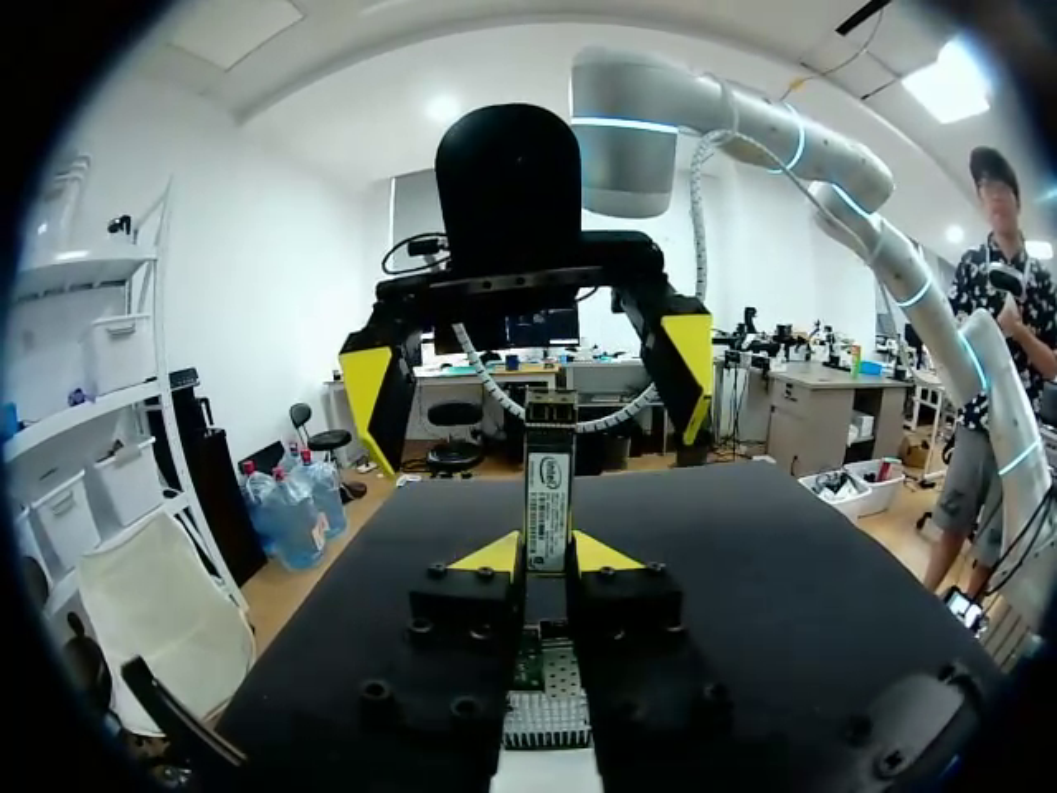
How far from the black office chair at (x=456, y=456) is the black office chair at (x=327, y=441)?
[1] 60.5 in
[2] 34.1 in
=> 2
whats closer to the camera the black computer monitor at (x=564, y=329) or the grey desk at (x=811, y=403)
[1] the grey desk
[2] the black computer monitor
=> 1
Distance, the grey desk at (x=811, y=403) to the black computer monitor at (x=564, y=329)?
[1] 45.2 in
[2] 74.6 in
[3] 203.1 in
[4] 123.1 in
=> 2
